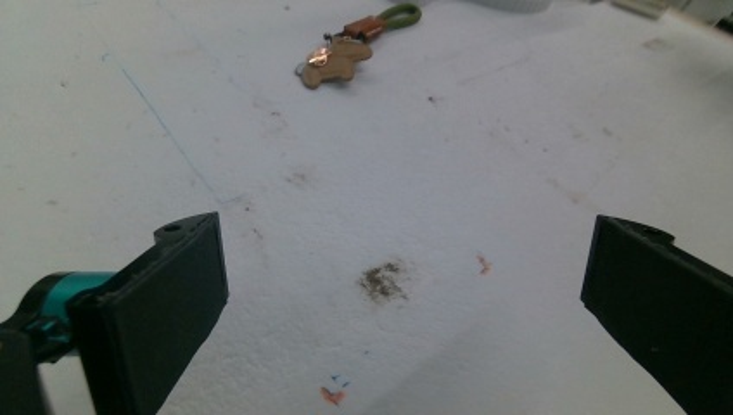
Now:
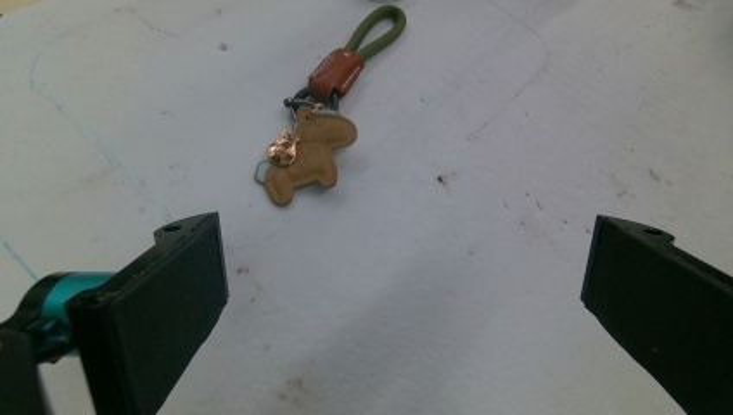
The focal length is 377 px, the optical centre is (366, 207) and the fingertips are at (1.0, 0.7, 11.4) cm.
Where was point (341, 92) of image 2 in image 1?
[365, 38]
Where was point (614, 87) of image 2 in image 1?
[582, 79]
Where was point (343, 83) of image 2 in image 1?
[367, 32]
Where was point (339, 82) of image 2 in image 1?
[365, 30]
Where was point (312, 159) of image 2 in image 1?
[337, 65]
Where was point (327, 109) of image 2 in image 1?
[353, 40]
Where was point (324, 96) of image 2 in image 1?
[352, 35]
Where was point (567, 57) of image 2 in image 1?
[546, 57]
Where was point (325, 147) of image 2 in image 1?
[349, 59]
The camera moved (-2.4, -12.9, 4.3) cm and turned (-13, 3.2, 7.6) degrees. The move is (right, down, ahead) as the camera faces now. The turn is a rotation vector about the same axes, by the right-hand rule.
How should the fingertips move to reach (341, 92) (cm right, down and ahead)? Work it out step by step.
Match in image 1: (365, 38)
Lens distortion: small
Without the rotation = (365, 38) rotated by (13, -3.2, -7.6) degrees = (310, -76)
Shift in y = -76 − 92 = -168 px
Pixels from centre = -76 − 207 = -283 px
Depth = (focal length × move down − pixels from centre × move ahead) ÷ shift = (377 × (-12.9) − (-283) × 4.3) ÷ (-168) = (-4863.3 − (-1216.9)) ÷ (-168) = -3646.4 ÷ (-168) = 21.7 cm
Right of the camera = (x − centre x) × depth ÷ focal length = (341 − 366) × 21.7 ÷ 377 = -1.4 cm
Down from the camera = (y − centre y) × depth ÷ focal length = (92 − 207) × 21.7 ÷ 377 = -6.6 cm
From the fingertips = (right, down, depth) − fingertips = (-1.4, -6.6, 21.7) − (1.0, 0.7, 11.4) = (-2.4, -7.3, 10.3) cm
Between the fingers? no
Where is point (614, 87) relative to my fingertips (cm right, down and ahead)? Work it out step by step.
Match in image 1: (582, 79)
Lens distortion: small
Without the rotation = (582, 79) rotated by (13, -3.2, -7.6) degrees = (553, -50)
Shift in y = -50 − 87 = -137 px
Pixels from centre = -50 − 207 = -257 px
Depth = (focal length × move down − pixels from centre × move ahead) ÷ shift = (377 × (-12.9) − (-257) × 4.3) ÷ (-137) = (-4863.3 − (-1105.1)) ÷ (-137) = -3758.2 ÷ (-137) = 27.4 cm
Right of the camera ≈ 18.2 cm
Down from the camera ≈ -8.9 cm
From the fingertips = (right, down, depth) − fingertips = (18.2, -8.9, 27.4) − (1.0, 0.7, 11.4) = (17.2, -9.6, 16.0) cm
Between the fingers? no
